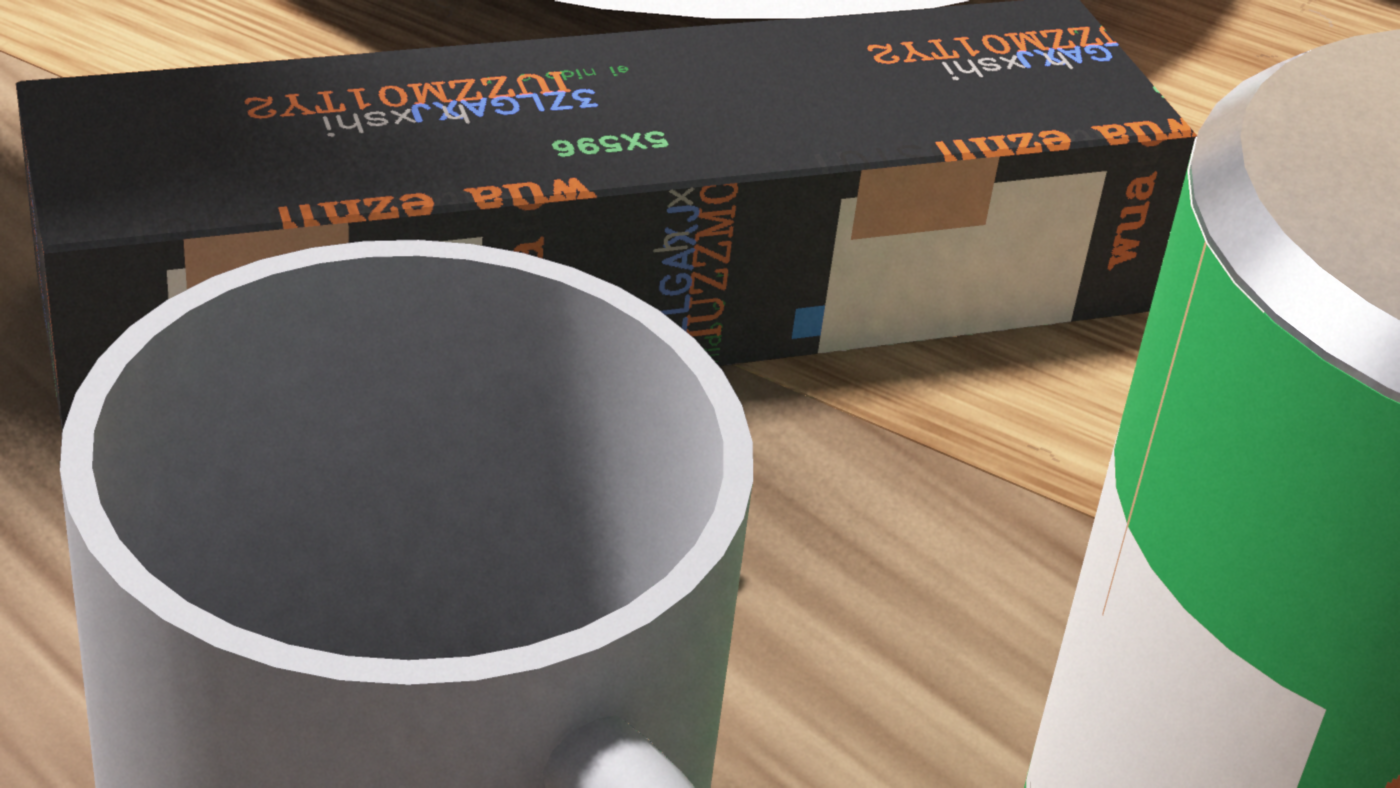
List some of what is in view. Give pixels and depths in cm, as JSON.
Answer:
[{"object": "box", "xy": [641, 174], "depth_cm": 34.3}]

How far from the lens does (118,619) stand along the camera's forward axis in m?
0.21

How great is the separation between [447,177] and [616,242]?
1.08 inches

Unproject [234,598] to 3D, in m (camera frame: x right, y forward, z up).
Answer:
(-0.056, 0.273, -0.025)

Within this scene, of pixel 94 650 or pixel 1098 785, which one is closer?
pixel 94 650

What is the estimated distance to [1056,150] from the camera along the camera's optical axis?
1.184ft

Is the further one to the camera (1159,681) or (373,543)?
(373,543)

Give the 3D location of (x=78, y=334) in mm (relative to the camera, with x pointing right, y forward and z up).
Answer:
(-89, 326, 9)

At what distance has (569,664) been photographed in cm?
20.8

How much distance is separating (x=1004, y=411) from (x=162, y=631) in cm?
18.7

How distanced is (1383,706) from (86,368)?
0.633 ft

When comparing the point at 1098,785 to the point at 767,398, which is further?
the point at 767,398

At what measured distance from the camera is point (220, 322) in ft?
0.81

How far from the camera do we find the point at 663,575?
262 millimetres

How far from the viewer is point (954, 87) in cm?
37.2

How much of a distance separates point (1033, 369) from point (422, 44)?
14.1 cm

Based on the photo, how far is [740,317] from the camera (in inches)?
14.26

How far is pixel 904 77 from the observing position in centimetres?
37.3
